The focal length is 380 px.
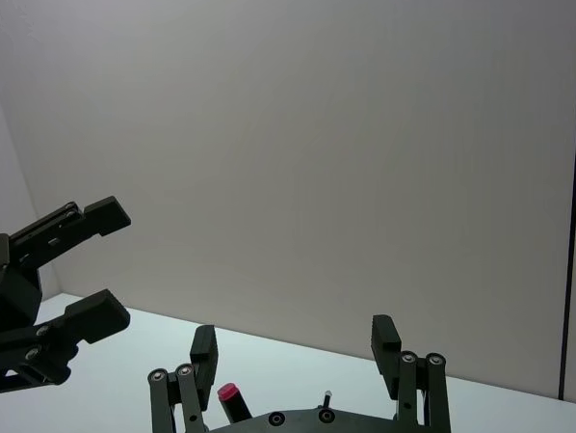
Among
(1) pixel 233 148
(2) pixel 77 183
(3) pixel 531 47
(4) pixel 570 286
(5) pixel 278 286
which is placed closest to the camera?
(3) pixel 531 47

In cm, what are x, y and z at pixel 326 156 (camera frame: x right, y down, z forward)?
(4.6, -7.3, 46.5)

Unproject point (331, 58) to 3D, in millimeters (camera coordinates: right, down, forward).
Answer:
(49, -176, 423)

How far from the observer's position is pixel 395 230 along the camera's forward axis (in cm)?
45.2

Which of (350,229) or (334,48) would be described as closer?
(334,48)

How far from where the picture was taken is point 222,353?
589 mm

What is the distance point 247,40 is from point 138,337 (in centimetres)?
52.3

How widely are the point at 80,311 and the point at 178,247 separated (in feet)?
1.676

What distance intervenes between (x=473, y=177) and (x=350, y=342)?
0.283m

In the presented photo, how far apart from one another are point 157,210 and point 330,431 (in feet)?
1.989

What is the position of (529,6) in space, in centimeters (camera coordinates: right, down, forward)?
(20.8, -18.1, 32.8)

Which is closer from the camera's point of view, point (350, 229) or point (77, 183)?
point (350, 229)

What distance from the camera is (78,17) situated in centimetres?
59.2

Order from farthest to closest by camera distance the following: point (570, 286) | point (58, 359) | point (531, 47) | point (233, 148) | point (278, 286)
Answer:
point (278, 286)
point (233, 148)
point (570, 286)
point (531, 47)
point (58, 359)

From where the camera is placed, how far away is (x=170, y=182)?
24.06 inches

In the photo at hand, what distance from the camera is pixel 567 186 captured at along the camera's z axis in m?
0.356

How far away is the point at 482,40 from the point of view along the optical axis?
13.84 inches

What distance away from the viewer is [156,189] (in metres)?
0.632

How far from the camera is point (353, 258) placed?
1.616ft

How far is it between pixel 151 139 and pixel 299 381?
1.394ft

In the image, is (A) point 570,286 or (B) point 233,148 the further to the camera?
(B) point 233,148

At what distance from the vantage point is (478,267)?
0.419 m

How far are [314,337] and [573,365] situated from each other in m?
0.313
